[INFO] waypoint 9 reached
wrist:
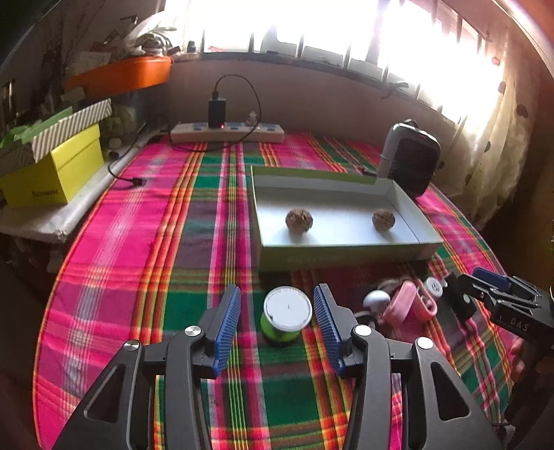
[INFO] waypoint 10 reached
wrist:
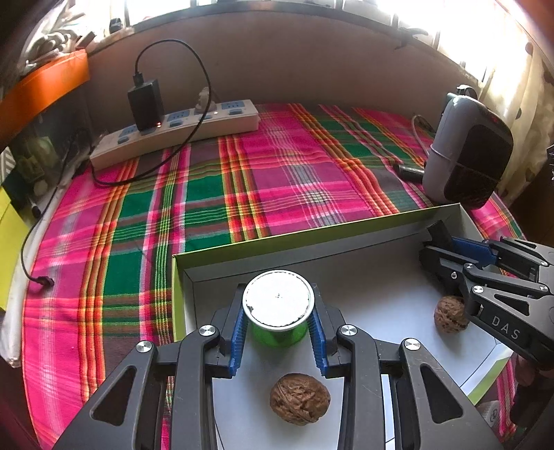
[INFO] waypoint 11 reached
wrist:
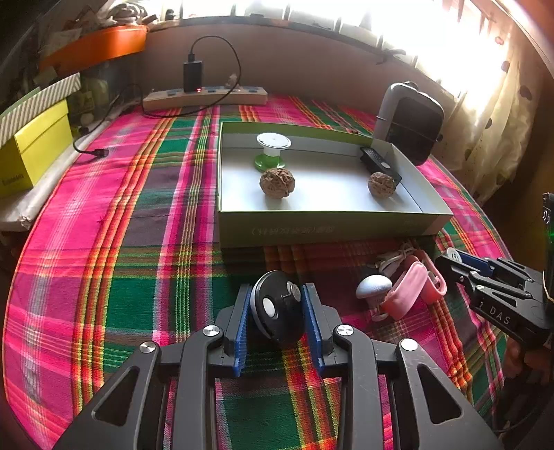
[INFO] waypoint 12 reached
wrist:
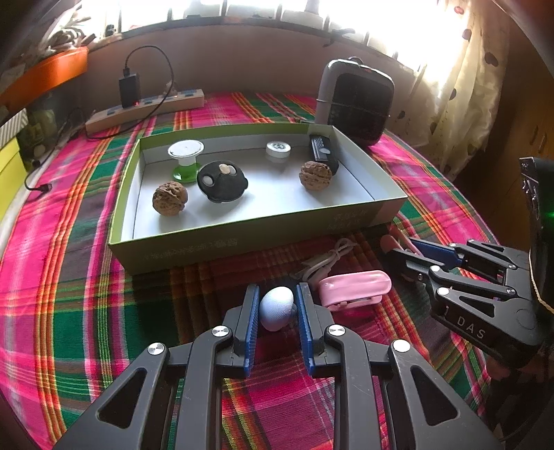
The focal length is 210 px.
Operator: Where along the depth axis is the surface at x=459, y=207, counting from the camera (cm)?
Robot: 26.7 cm
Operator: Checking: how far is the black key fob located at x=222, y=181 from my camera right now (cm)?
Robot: 17.3 cm
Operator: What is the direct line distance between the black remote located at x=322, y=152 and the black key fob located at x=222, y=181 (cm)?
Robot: 11.6 cm
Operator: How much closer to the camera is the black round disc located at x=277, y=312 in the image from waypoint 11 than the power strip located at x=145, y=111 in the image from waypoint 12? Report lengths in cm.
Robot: 19.7 cm
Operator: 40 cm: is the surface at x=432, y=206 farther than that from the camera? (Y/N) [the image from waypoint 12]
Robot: N
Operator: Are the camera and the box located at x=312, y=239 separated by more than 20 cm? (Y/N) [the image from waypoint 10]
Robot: N
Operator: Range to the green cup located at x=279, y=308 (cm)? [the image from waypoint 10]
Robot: 9.4 cm
